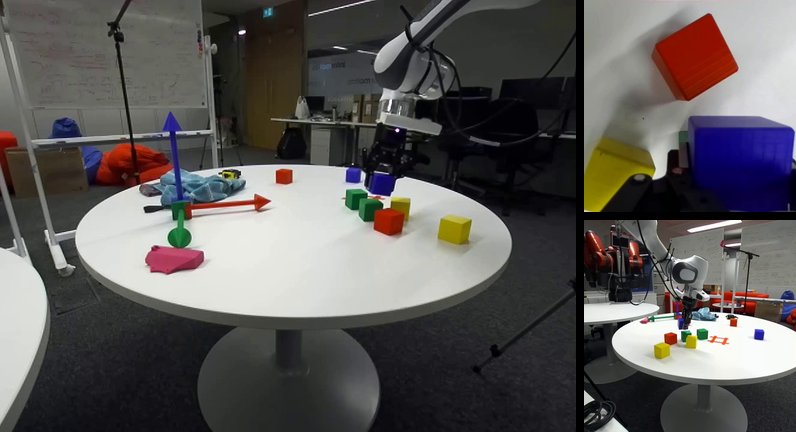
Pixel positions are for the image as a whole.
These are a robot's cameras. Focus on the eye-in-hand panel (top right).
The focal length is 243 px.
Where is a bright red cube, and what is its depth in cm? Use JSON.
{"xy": [694, 59], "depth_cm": 18.4}
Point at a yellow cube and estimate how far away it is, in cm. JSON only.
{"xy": [611, 178], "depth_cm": 18.4}
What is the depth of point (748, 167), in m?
0.123
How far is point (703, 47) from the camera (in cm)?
18.5
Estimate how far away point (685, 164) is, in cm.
13.8
